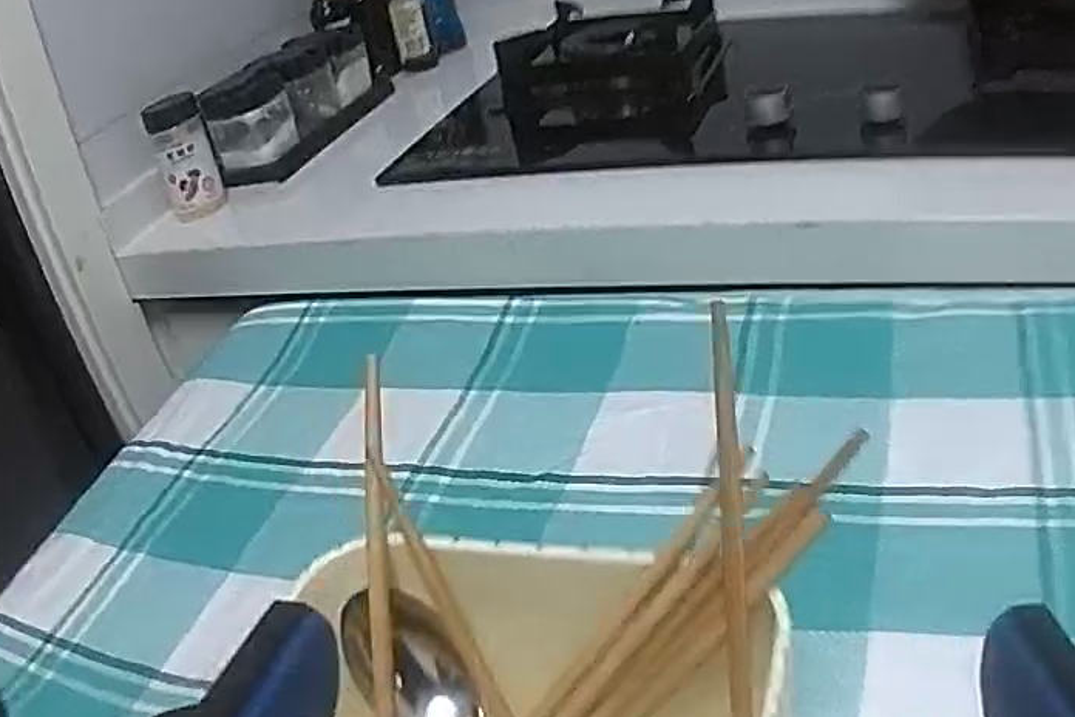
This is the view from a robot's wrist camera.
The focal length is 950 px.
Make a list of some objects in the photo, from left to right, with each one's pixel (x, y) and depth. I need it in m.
- spice jar: [190, 172]; 0.781 m
- spice jar: [249, 118]; 0.817 m
- spice jar: [306, 62]; 0.892 m
- spice jar: [345, 44]; 0.960 m

